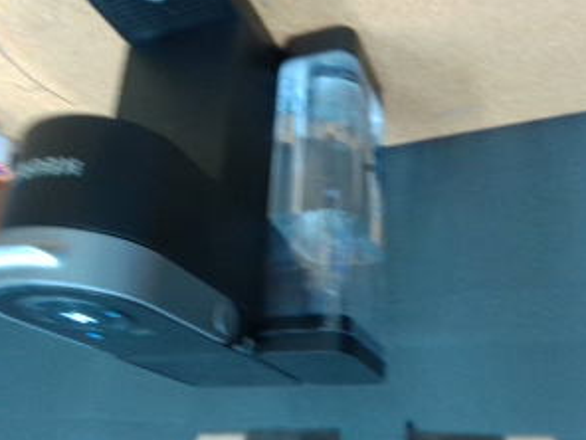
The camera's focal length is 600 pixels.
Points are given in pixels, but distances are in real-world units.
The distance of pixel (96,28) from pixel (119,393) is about 43 cm.
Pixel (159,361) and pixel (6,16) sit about 36 cm from each other.
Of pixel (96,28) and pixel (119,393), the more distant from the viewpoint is pixel (119,393).
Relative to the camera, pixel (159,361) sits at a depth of 50 cm.
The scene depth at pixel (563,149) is 65 cm.
